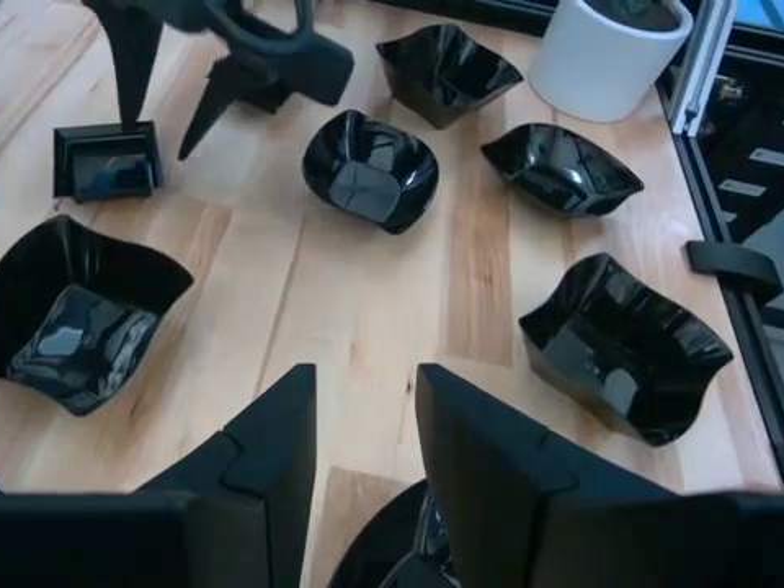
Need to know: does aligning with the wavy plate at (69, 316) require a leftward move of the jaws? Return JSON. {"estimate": true}
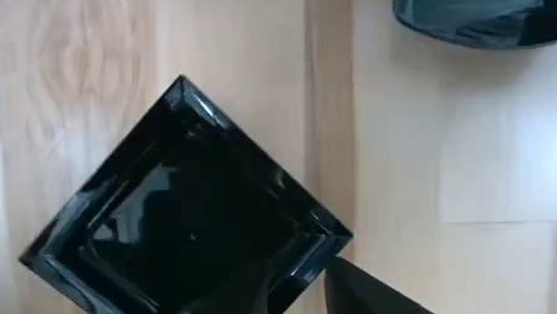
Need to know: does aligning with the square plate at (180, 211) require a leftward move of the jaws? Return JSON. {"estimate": true}
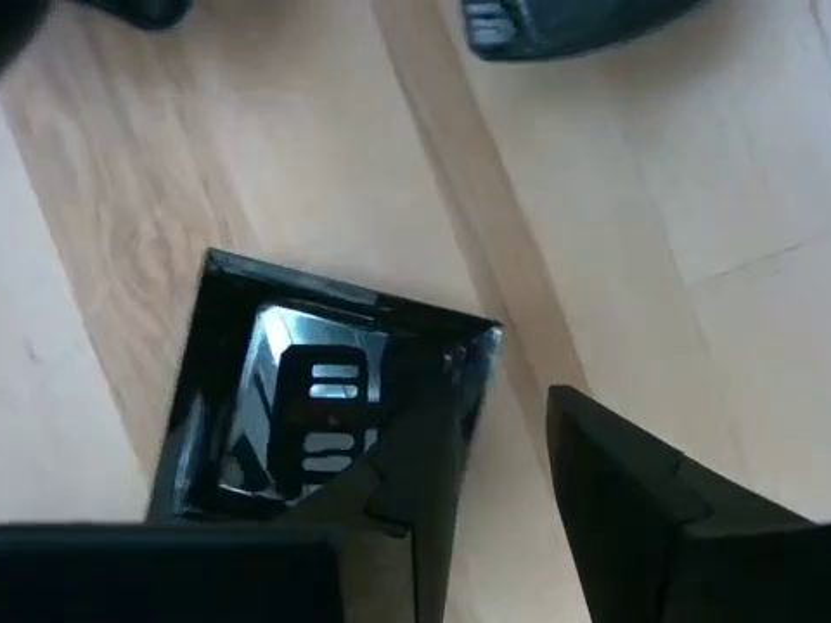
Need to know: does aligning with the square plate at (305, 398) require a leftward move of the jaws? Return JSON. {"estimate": true}
